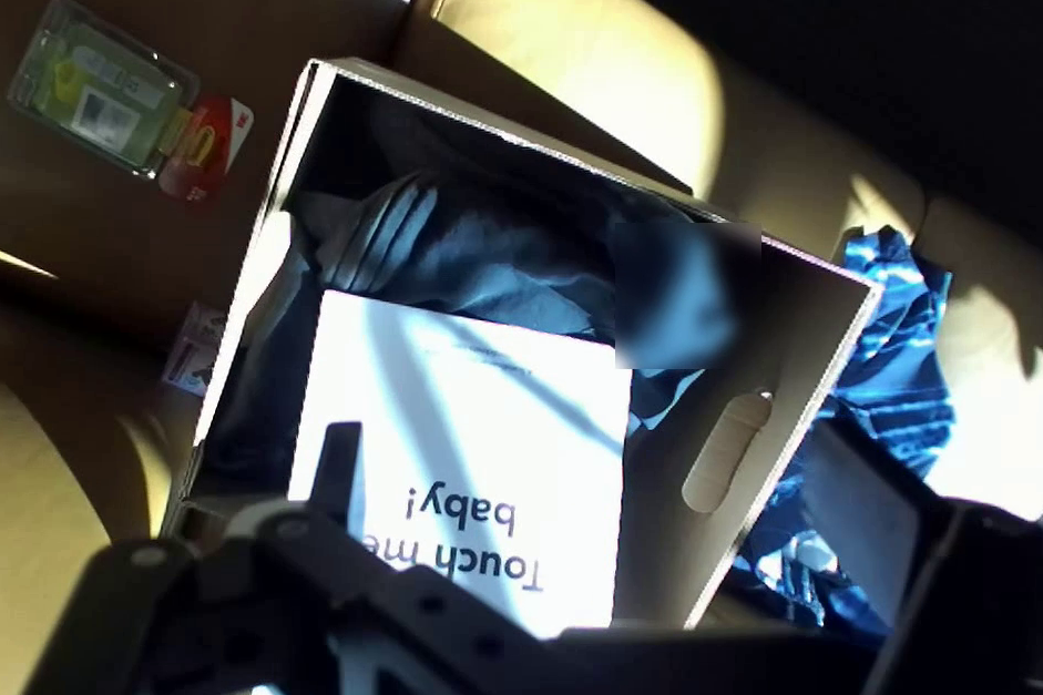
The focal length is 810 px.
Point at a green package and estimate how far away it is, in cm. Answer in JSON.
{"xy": [108, 88], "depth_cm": 68.2}
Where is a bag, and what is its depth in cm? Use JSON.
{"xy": [897, 364], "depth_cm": 87.9}
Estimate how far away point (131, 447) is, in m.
0.612
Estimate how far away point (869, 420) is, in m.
0.890
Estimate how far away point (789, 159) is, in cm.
82.2
